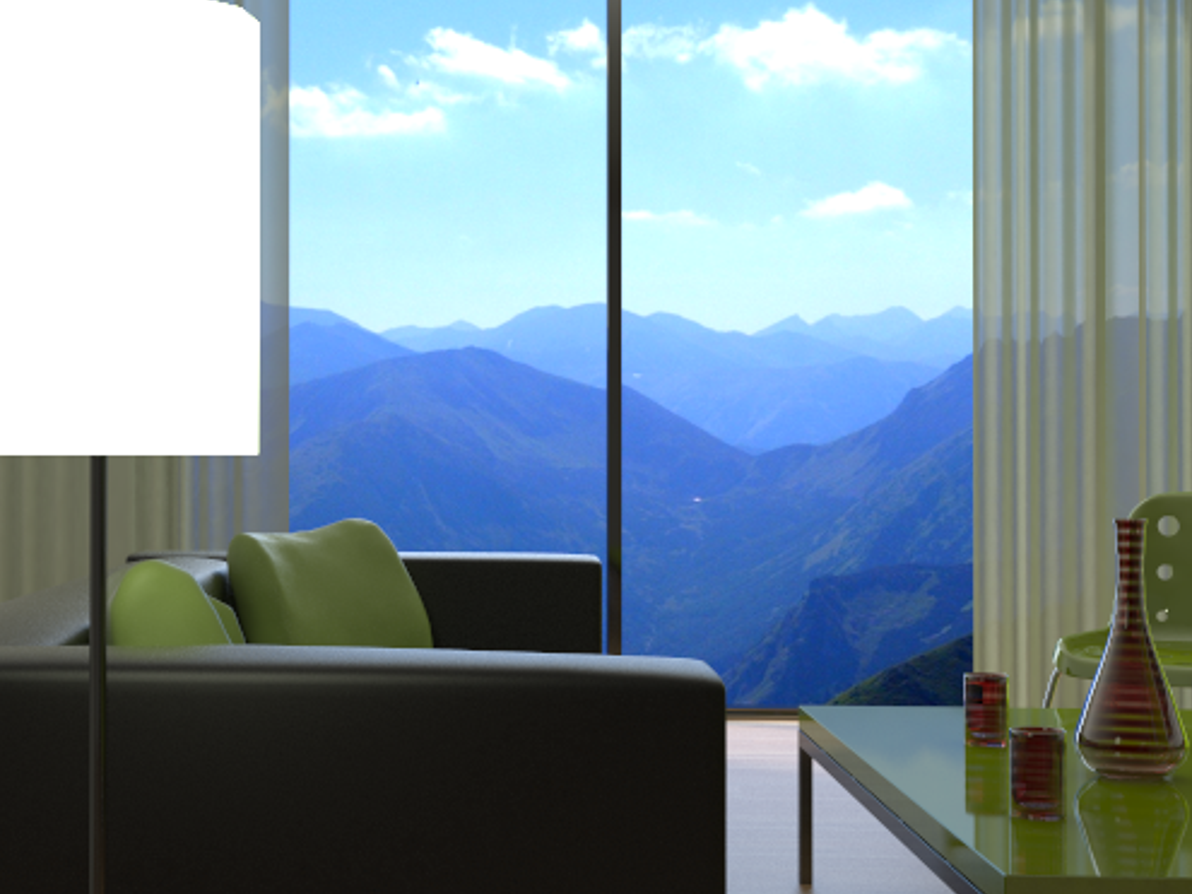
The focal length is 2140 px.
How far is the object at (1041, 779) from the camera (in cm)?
295.2
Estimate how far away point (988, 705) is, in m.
3.633
